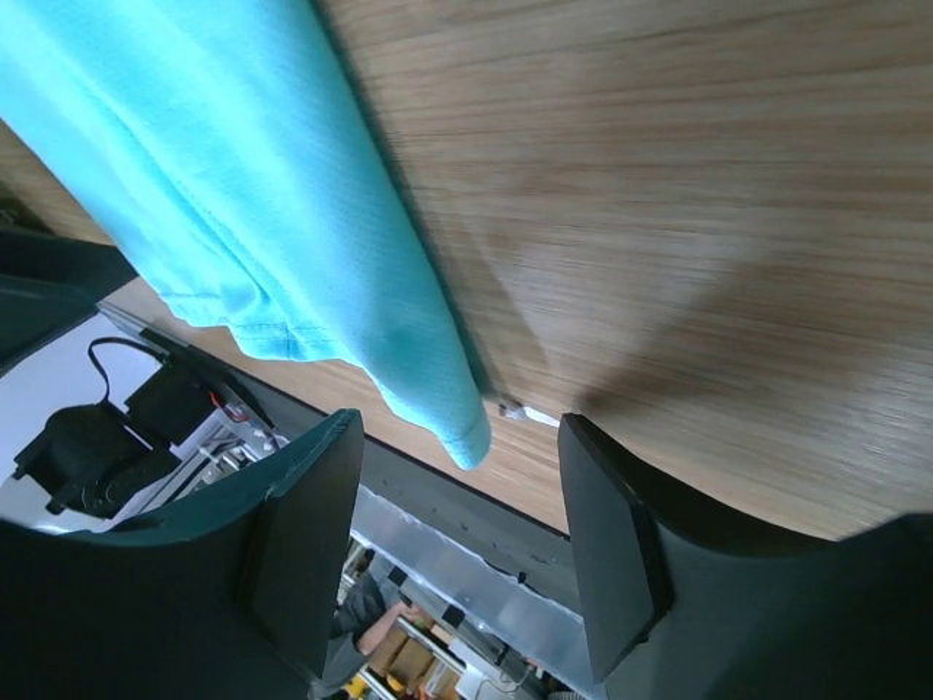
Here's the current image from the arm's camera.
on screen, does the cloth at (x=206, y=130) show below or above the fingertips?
In the camera image, the cloth at (x=206, y=130) is above the fingertips.
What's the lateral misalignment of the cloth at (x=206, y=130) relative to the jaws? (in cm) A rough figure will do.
Close to 5 centimeters left.
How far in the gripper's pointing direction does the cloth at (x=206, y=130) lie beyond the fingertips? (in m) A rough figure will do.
The cloth at (x=206, y=130): 0.03 meters.
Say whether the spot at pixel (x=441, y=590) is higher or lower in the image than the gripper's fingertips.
In the image, the spot at pixel (x=441, y=590) appears lower than the gripper's fingertips.
